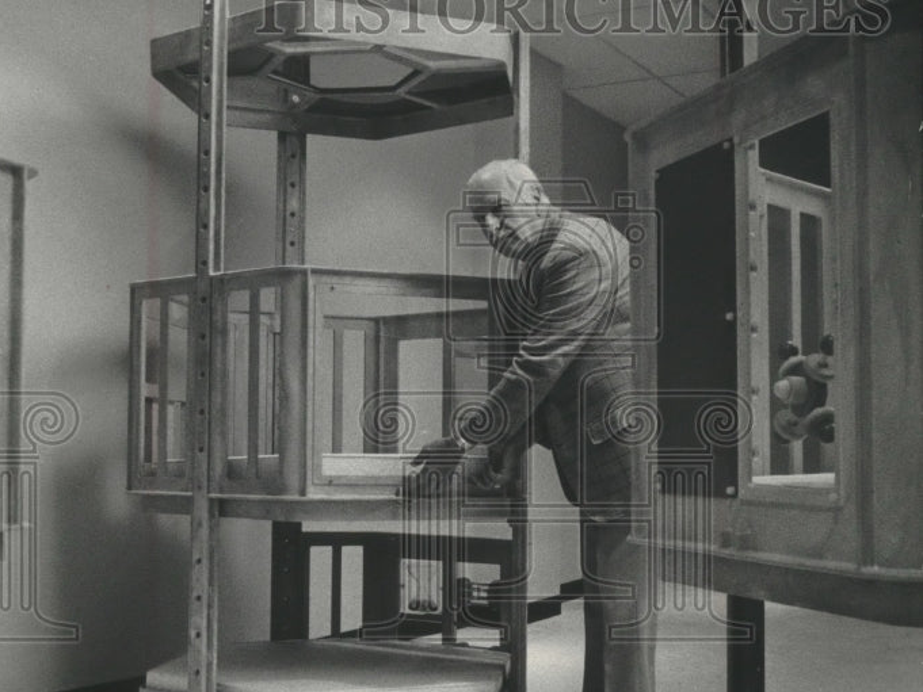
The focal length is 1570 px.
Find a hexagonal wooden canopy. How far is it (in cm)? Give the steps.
Location: (349, 71)
Endpoints: (151, 62), (511, 76)
Span in pixels = √((511 − 151)² + (76 − 62)²) = 360 px
Real span ≈ 108.8 cm
Depth = focal length × real span ÷ span in pixels = 1570 × 108.8 ÷ 360 = 474.5 cm
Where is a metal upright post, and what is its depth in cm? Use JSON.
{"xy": [729, 61], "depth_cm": 273.0}
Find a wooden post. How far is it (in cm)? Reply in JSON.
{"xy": [203, 382], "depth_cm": 412.9}
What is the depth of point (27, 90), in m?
3.844
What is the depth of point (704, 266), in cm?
249.2
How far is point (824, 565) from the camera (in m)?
2.313
